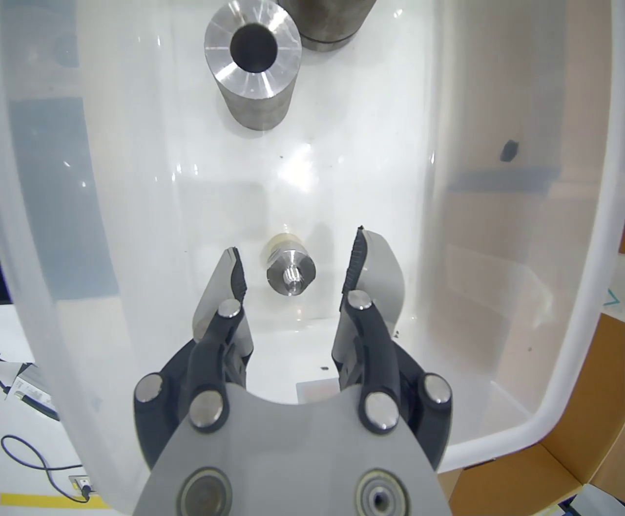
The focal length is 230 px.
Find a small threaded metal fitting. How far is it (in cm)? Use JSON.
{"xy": [289, 268], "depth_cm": 11.6}
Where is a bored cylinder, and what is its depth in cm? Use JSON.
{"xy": [253, 63], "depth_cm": 9.3}
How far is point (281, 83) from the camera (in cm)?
9.2
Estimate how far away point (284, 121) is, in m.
0.141
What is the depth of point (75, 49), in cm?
11.4
